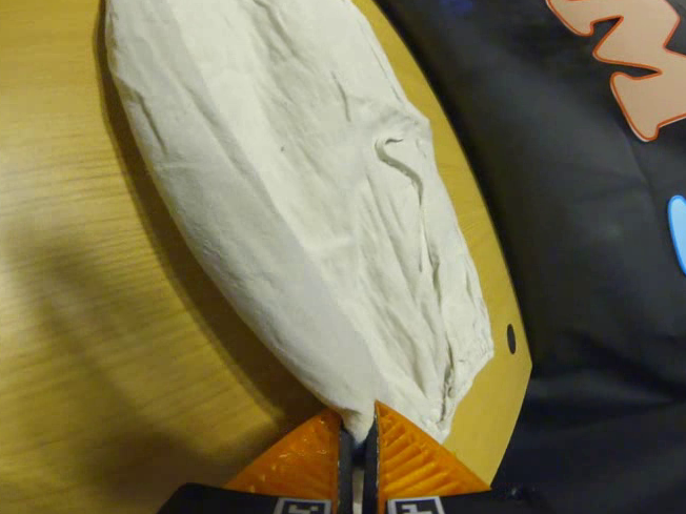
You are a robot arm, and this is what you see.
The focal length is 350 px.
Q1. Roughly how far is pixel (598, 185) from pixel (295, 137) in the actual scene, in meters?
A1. 0.618 m

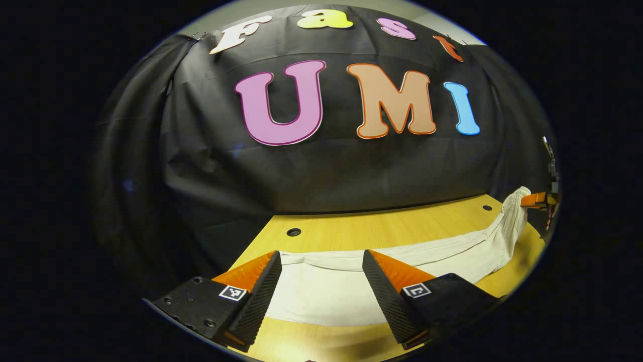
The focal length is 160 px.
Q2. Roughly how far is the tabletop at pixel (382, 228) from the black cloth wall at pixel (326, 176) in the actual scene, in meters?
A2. 0.265 m

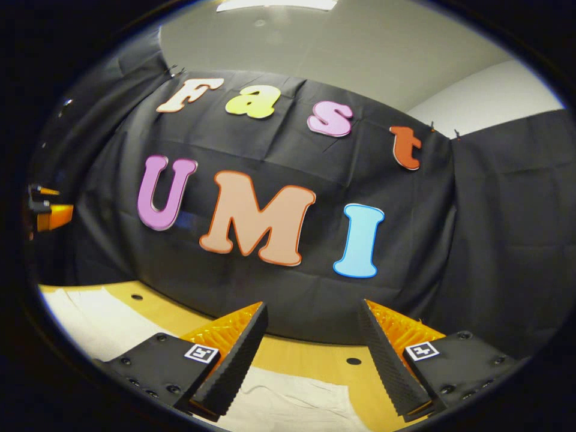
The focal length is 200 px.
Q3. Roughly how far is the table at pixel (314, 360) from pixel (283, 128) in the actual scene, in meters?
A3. 1.025 m

